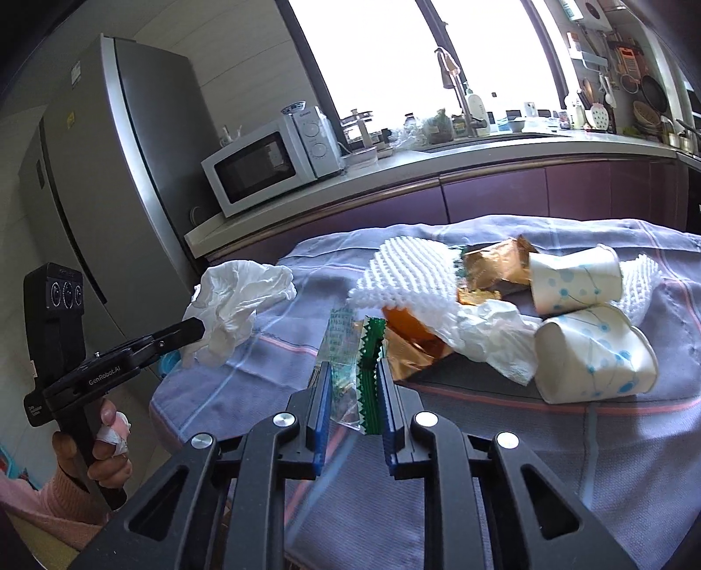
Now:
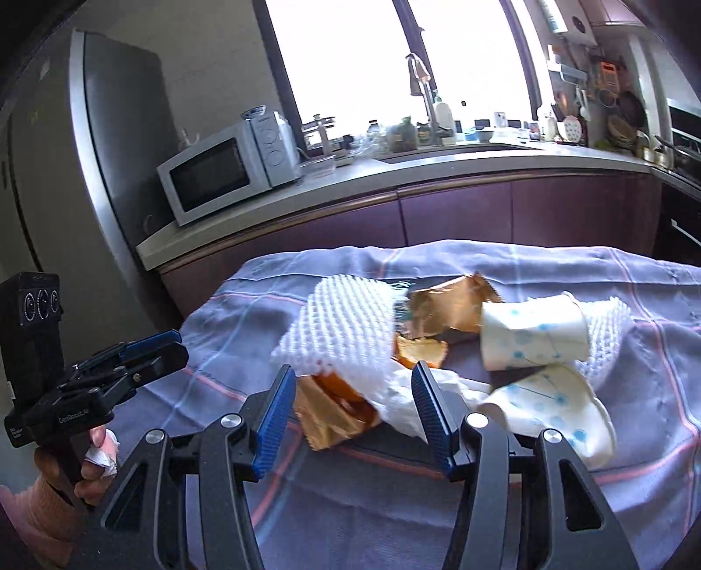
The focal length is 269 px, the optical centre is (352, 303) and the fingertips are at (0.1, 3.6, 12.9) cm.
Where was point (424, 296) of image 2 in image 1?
[476, 256]
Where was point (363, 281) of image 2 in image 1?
[421, 241]
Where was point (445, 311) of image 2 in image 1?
[496, 267]
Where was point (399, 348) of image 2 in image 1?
[459, 297]
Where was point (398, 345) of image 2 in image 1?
[458, 294]
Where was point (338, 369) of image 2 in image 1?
[410, 302]
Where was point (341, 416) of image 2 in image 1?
[411, 351]
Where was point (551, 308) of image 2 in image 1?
[588, 256]
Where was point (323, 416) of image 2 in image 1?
[395, 352]
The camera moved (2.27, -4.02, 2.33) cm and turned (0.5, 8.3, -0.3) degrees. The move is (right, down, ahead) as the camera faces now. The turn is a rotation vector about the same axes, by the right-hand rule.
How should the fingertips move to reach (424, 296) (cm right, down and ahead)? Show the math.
Same point in image 1: (476, 256)
Lens distortion: too large to triangulate
Estimated depth ≈ 25.7 cm
Right of the camera ≈ 7.1 cm
Down from the camera ≈ -0.7 cm
Offset = (right, down, depth) - fingertips = (7.1, -0.7, 25.7) - (0.1, 3.6, 12.9) = (7.0, -4.3, 12.8) cm
Between the fingers? no
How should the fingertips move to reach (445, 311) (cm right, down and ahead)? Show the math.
Same point in image 1: (496, 267)
Lens distortion: too large to triangulate
Estimated depth ≈ 23.1 cm
Right of the camera ≈ 8.3 cm
Down from the camera ≈ 0.8 cm
Offset = (right, down, depth) - fingertips = (8.3, 0.8, 23.1) - (0.1, 3.6, 12.9) = (8.2, -2.8, 10.2) cm
Between the fingers? no
